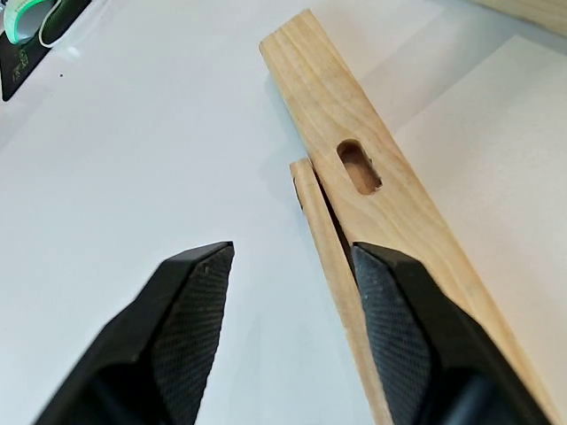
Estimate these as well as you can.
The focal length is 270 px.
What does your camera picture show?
It shows your black gripper fingers open over light wooden pieces lying on a white surface.
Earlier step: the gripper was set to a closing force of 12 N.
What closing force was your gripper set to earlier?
12 N
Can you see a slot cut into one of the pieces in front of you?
Yes, there is a slot with rounded ends cut into one of the pieces.
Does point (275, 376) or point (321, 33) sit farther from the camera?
Point (321, 33)
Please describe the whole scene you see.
Two pale wooden pieces, a wider one with a slot and a narrower one beside it, lie on a white surface. Your two black gripper fingers reach in from the bottom, with the narrow piece between them. Part of another wooden piece shows at the top right, and a dark object with something green and white is at the top left.
